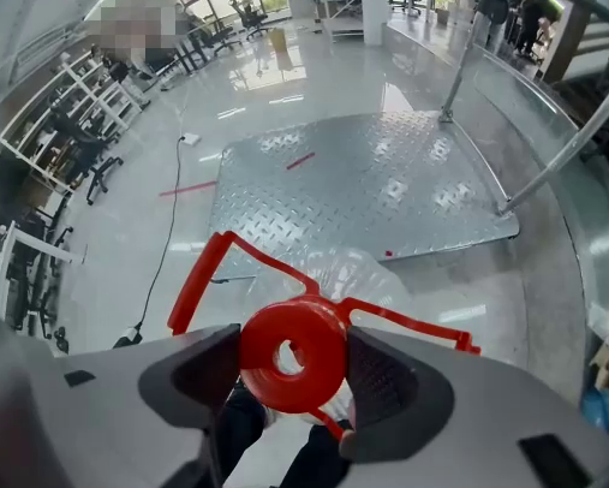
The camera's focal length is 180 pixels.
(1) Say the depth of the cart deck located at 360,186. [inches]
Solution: 21.6 in
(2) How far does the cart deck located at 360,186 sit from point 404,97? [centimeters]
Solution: 104.2 cm
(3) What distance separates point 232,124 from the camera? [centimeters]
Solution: 111.8 cm
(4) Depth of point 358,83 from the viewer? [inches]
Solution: 42.8 in
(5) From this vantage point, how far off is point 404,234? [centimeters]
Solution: 48.2 cm
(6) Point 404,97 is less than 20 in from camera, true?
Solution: no
